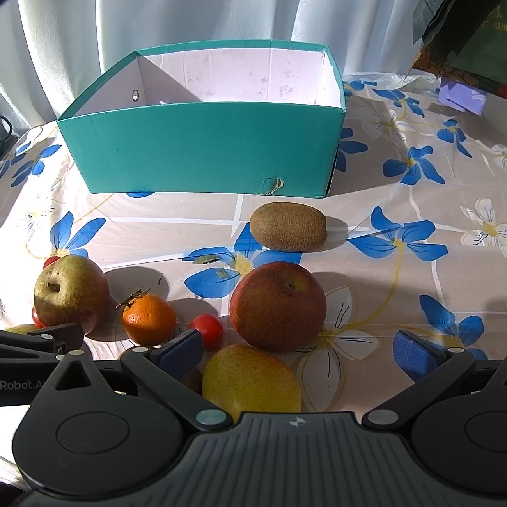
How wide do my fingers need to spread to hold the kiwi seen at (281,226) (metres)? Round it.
0.04 metres

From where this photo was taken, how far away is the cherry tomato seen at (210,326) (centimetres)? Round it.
20 centimetres

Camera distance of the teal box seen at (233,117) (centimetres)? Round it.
21 centimetres

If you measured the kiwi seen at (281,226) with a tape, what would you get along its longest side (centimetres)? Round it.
7 centimetres

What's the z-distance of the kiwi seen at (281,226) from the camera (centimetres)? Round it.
24 centimetres

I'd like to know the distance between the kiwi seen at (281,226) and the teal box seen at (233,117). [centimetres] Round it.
10 centimetres

